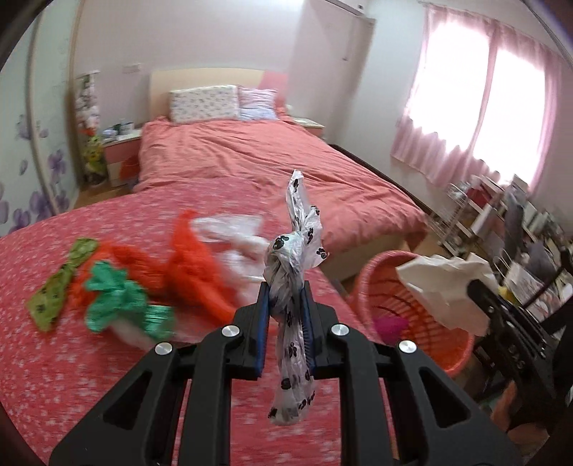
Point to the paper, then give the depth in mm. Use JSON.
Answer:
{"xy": [444, 287], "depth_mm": 165}

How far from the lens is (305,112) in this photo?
257.3cm

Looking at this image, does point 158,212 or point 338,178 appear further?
point 338,178

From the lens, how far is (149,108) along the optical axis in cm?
156.7

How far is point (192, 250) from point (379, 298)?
441 mm

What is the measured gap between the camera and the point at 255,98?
77.66 inches

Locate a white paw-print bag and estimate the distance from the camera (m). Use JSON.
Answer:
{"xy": [299, 251], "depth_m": 0.117}

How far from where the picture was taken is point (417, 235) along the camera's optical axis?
124.5cm

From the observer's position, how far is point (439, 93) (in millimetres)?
1589

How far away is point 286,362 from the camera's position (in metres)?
0.093

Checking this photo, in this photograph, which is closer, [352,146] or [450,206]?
[450,206]

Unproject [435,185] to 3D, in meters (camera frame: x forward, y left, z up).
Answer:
(1.934, -1.608, 0.519)

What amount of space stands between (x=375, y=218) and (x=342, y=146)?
250.6 centimetres

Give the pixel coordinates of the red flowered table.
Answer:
(54,358)

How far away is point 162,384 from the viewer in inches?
1.87

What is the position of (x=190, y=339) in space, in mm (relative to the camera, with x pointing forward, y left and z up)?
(196, 99, -109)

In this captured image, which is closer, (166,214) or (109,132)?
(166,214)

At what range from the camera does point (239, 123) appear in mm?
1833

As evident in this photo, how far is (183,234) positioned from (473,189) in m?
2.108

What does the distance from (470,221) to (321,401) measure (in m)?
2.124
